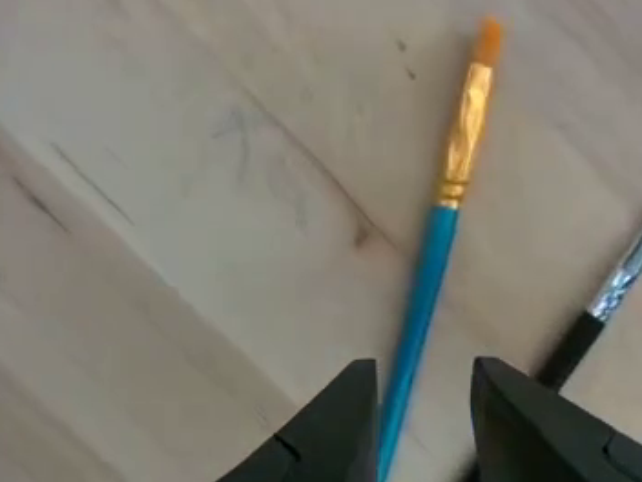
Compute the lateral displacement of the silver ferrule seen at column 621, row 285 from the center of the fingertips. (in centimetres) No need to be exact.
right 5 cm
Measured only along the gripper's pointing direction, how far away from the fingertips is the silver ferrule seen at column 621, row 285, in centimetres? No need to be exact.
about 4 cm
